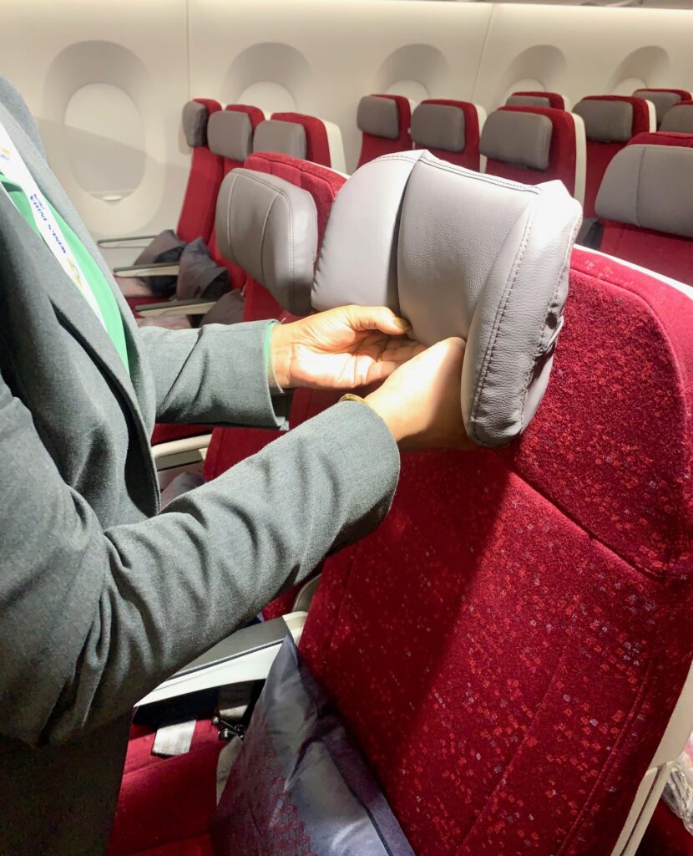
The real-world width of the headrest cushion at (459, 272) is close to 259 mm.
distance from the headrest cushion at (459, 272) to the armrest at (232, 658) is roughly 599 mm
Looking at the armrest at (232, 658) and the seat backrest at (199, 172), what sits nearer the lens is the armrest.
